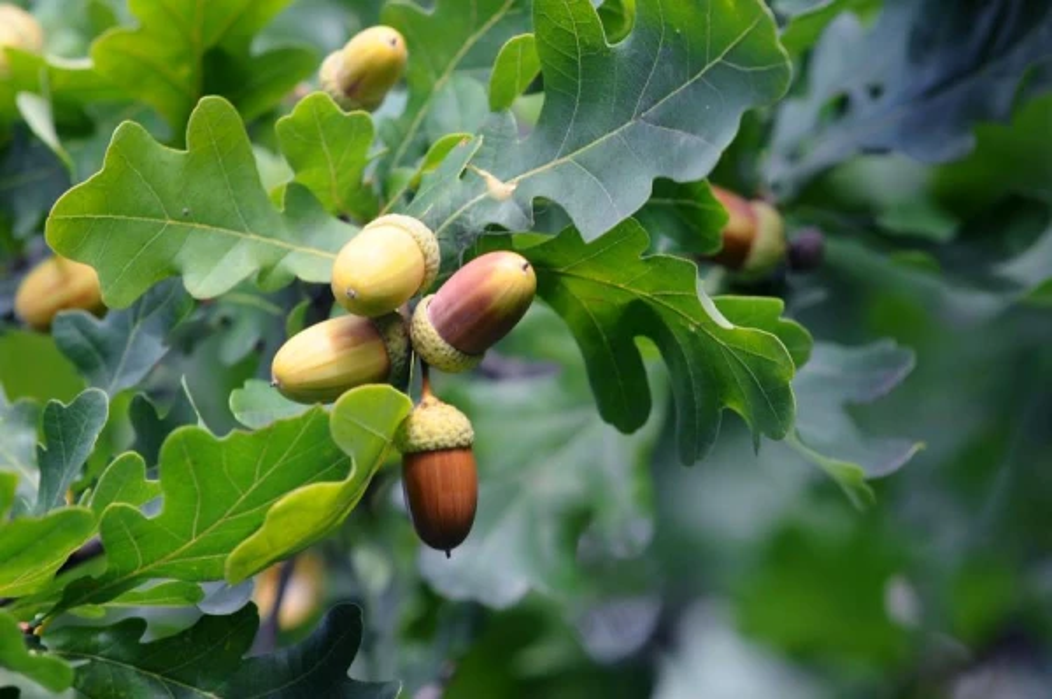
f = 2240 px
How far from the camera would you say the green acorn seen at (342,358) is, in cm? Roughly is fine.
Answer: Depth: 43 cm.
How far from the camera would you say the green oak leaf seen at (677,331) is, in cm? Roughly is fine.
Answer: Approximately 45 cm.
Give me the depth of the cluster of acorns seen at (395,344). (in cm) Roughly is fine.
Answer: Depth: 44 cm.
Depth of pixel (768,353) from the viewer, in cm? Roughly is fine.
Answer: 43 cm, roughly.
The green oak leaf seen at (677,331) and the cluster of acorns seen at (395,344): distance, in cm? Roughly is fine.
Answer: It comes to 6 cm.
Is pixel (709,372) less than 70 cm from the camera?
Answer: yes
